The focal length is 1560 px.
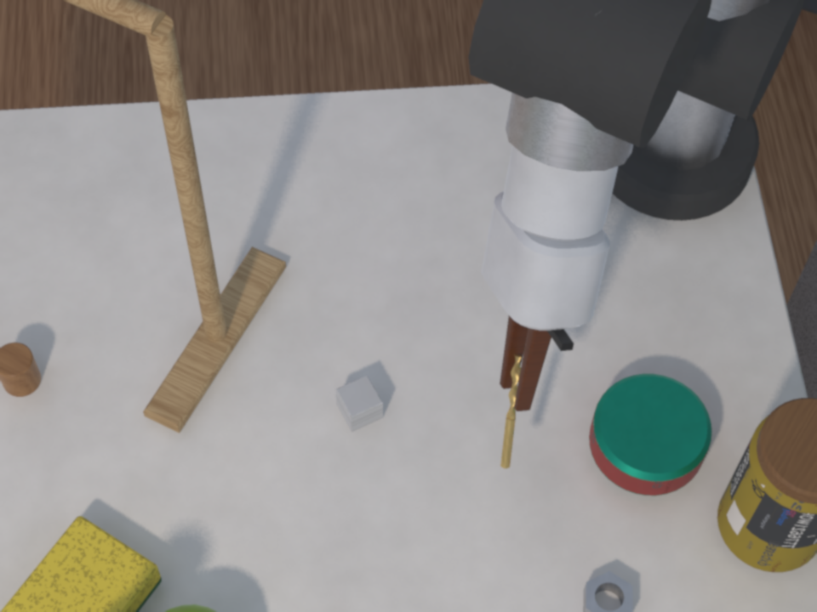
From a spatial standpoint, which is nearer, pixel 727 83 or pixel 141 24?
pixel 141 24

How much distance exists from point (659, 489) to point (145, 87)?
1.21 meters

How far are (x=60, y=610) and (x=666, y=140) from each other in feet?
1.85

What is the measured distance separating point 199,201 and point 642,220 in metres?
0.40

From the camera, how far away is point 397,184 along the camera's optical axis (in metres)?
1.25

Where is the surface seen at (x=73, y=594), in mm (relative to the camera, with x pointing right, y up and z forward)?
(-226, -195, 1054)

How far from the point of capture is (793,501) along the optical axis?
1.00 m

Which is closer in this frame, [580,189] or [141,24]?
[141,24]

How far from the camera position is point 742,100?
1.10 metres

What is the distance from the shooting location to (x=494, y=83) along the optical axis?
90.4cm

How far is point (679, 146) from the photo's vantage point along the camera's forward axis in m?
1.20

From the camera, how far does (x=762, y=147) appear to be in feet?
6.83

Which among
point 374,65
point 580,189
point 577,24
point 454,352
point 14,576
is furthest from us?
point 374,65

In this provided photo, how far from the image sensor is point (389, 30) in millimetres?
2168

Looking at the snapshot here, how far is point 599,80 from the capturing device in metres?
0.86

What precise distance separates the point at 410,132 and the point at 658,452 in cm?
35.0

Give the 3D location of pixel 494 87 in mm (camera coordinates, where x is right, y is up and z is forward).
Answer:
(71, 182, 1305)

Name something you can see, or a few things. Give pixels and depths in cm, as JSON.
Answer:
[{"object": "nut", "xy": [610, 586], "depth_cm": 108.1}]
